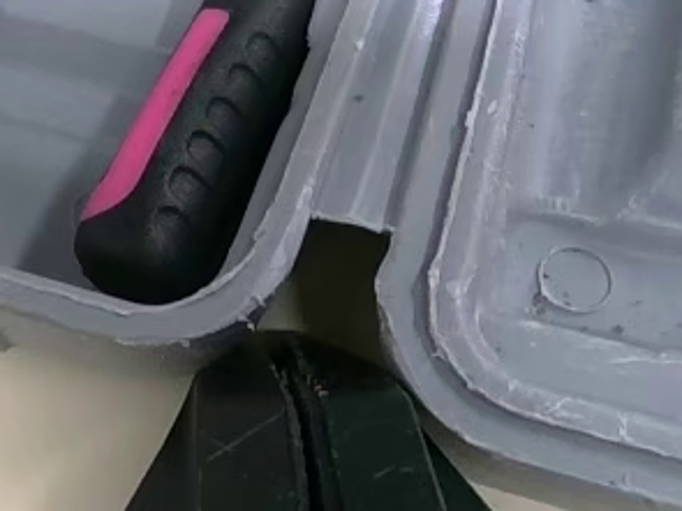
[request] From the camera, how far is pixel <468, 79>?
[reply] 9.1 centimeters, roughly.
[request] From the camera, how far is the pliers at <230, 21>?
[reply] 9.9 centimeters, roughly.
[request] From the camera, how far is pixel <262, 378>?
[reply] 8.0 centimeters, roughly.
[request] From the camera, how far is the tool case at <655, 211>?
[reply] 10.1 centimeters, roughly.
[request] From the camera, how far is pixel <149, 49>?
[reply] 10.8 centimeters, roughly.
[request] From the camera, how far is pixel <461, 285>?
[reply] 8.1 centimeters, roughly.
